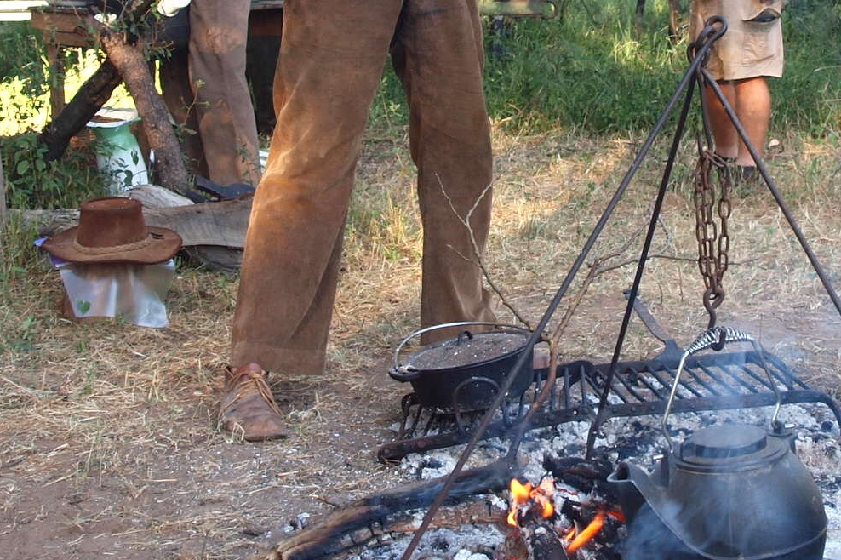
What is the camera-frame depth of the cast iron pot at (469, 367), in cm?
345.9
